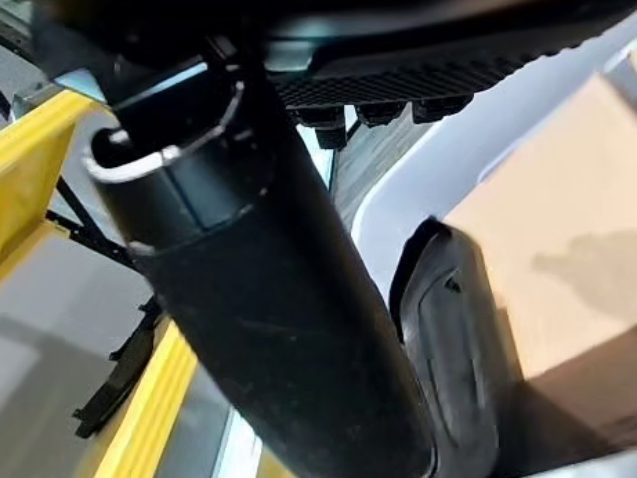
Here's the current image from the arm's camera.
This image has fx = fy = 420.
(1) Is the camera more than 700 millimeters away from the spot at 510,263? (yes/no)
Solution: no
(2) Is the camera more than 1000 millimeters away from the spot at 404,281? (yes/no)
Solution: no
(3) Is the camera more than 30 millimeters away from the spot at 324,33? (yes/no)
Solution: yes
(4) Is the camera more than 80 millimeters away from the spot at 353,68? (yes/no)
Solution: no
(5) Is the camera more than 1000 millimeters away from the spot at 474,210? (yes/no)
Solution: no
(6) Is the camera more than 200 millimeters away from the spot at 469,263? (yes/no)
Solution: yes
